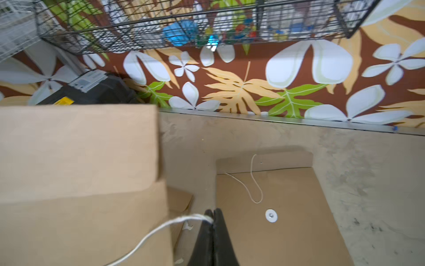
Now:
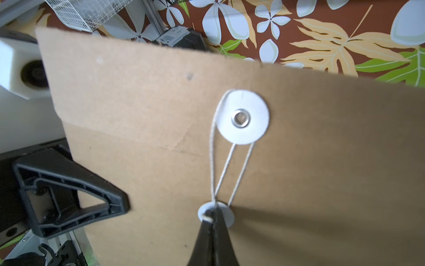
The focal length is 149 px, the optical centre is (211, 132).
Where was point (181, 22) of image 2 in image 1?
[102, 65]
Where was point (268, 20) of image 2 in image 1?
[182, 67]
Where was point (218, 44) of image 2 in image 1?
[145, 84]
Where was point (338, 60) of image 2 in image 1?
[242, 97]
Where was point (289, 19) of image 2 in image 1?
[198, 67]
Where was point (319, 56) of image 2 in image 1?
[228, 94]
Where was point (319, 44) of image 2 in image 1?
[226, 86]
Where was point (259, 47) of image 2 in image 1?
[182, 88]
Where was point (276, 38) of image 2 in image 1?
[193, 81]
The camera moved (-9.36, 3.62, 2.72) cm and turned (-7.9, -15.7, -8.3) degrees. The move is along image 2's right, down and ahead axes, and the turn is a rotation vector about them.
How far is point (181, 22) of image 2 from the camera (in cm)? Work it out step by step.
Match in image 1: (102, 65)
Lens distortion: small, but non-square pixels can throw off triangulation
Depth by eye ~ 59.9 cm
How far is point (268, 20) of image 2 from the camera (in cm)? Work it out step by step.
Match in image 1: (182, 67)
Lens distortion: small, but non-square pixels can throw off triangulation
Depth by eye ~ 42.2 cm
